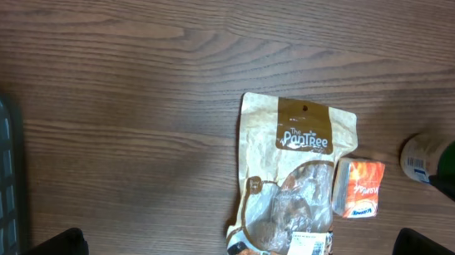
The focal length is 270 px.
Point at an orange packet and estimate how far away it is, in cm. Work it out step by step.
Location: (360, 173)
Edge pixels: (352, 217), (362, 159)
Span in the image = sqrt((362 - 352)^2 + (217 - 159)^2) = 59 px
True span ≈ 7.4 cm
Depth = focal length * true span / span in the image = 270 * 7.4 / 59 = 33.9 cm
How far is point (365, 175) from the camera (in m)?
0.33
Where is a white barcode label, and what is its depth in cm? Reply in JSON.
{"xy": [307, 246], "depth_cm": 33.6}
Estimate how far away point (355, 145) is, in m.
0.34
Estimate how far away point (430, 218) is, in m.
0.39
